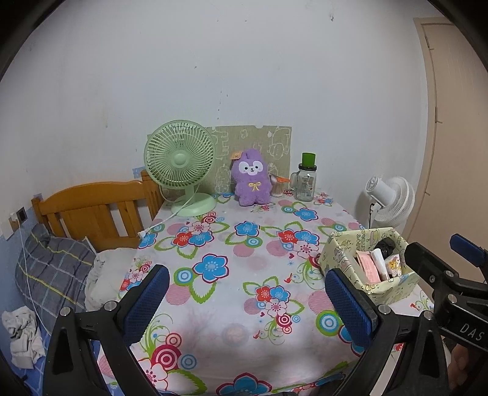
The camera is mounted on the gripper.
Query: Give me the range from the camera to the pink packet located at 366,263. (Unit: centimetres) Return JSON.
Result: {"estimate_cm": 32.1}
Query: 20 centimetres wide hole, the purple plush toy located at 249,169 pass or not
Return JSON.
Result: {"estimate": true}
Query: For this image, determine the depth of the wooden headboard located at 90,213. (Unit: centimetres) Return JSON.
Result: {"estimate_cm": 69.6}
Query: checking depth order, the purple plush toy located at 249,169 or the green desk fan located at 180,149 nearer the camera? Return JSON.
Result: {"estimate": "green desk fan"}
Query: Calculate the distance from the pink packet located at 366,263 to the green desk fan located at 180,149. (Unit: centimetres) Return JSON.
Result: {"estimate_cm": 54.7}
